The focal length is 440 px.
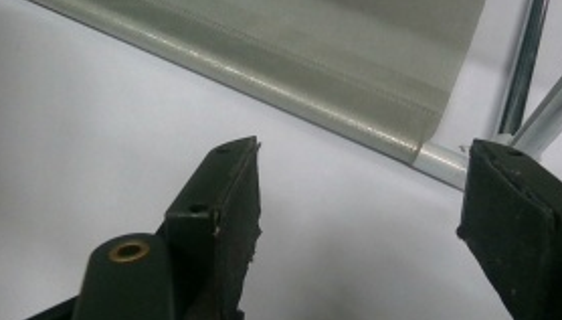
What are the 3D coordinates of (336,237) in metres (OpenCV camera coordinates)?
(0.019, 0.026, 0.145)

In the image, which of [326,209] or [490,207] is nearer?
[490,207]

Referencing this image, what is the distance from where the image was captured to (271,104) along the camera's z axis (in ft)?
0.580

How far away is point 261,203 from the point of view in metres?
0.151

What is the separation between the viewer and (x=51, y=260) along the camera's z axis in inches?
5.41

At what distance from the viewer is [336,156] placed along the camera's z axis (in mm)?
163

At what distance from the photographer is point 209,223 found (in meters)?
0.071

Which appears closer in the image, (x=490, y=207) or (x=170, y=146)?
(x=490, y=207)

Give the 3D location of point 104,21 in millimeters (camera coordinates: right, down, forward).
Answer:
(-75, -59, 194)

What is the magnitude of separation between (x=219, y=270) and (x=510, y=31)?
0.680 ft

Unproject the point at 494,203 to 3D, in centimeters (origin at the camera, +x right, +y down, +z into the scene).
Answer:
(4.2, 0.9, 8.3)

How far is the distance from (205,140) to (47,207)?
5.5 cm

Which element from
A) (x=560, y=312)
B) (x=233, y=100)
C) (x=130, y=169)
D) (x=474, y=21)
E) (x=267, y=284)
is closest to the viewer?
(x=560, y=312)

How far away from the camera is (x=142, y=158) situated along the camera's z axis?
0.523ft

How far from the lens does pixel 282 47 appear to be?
19.1cm

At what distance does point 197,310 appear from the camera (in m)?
0.075

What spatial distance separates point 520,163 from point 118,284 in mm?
75

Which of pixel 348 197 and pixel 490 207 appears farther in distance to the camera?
pixel 348 197

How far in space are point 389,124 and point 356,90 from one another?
0.022 metres

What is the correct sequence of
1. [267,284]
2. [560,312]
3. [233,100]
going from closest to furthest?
[560,312] → [267,284] → [233,100]

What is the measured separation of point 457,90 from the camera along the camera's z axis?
0.185 metres

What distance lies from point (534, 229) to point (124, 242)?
0.067 m
